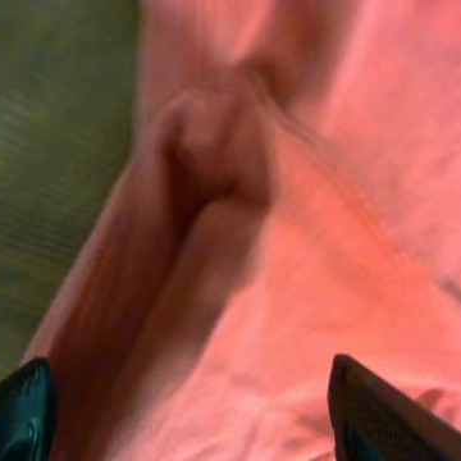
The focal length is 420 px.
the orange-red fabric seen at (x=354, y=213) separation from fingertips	4.2 inches
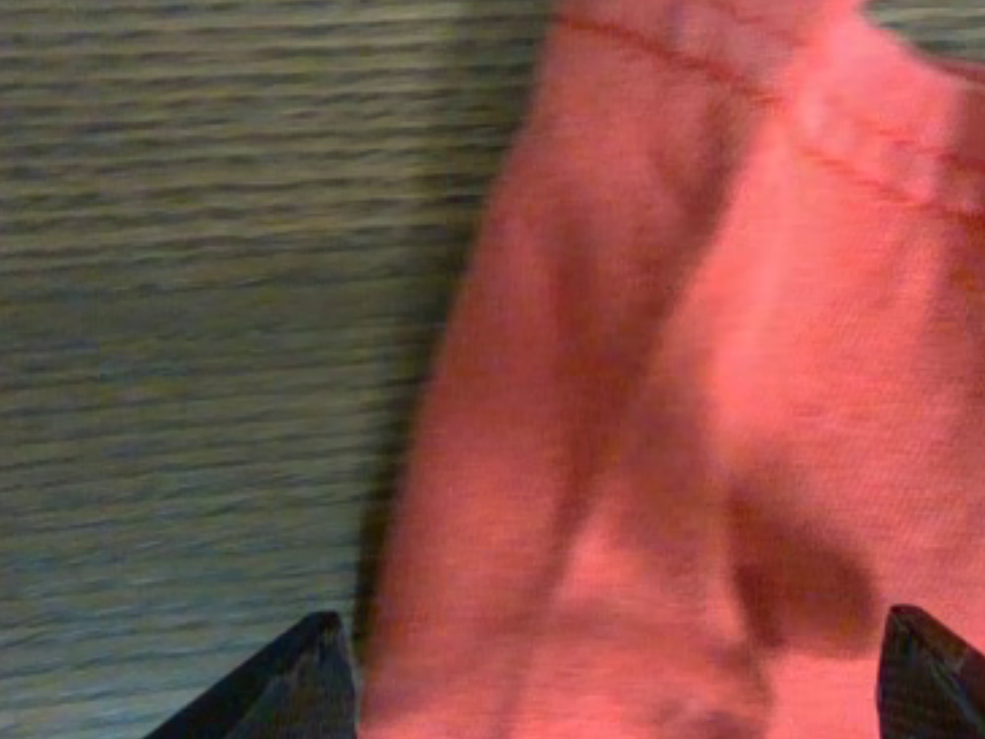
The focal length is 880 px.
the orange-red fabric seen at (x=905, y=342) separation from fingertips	2.0 inches
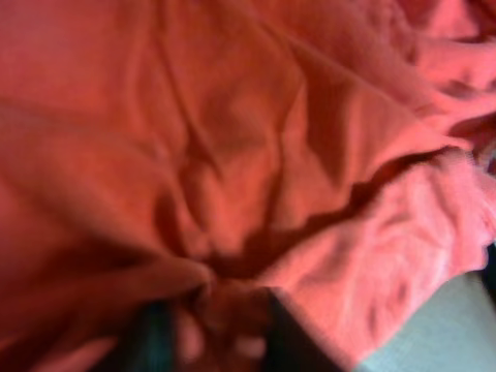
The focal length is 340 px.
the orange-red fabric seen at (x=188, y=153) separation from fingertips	2.2 inches
